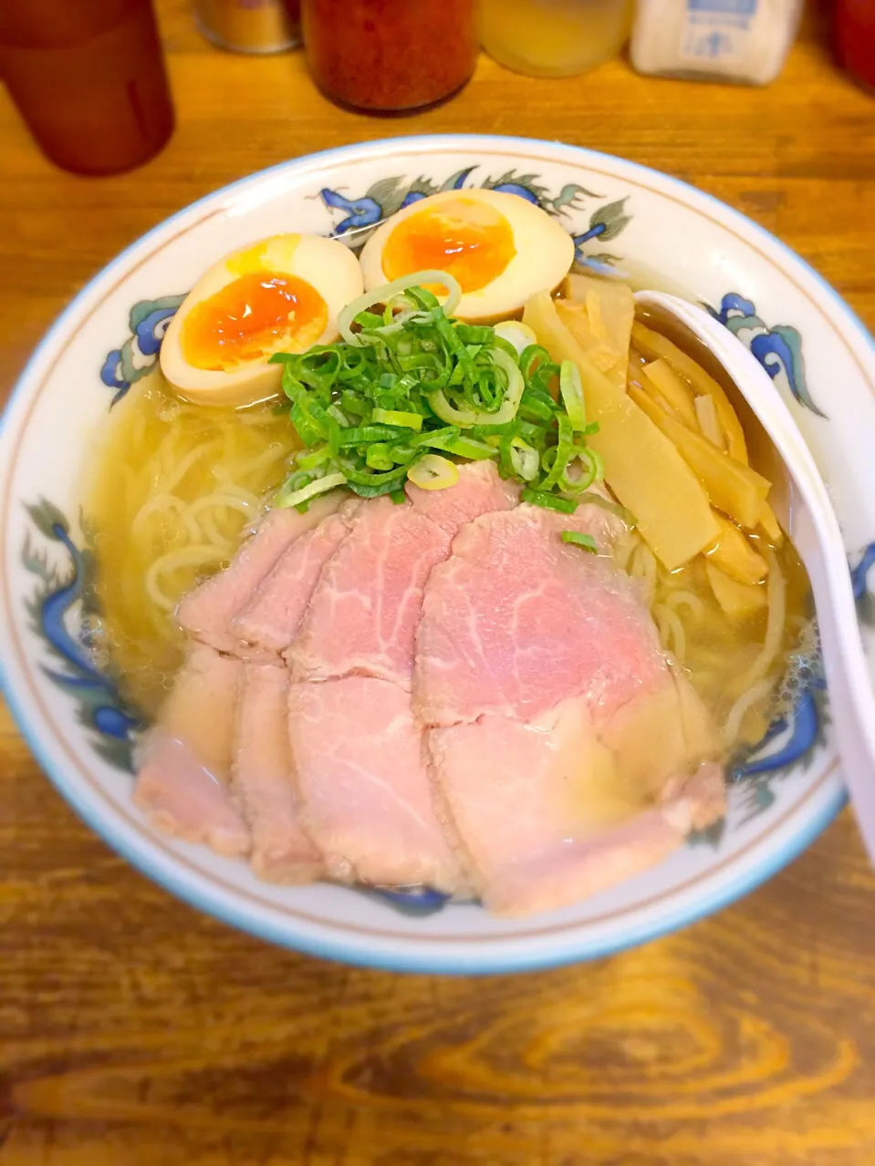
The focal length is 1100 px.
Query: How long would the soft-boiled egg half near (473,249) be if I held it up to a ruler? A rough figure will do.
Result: 54 millimetres.
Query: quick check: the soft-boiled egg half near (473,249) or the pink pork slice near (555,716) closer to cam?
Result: The pink pork slice.
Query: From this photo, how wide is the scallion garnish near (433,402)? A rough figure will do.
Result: 76 millimetres.
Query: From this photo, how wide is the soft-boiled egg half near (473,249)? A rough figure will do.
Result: 34 millimetres.
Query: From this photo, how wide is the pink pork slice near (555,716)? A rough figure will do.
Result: 58 millimetres.
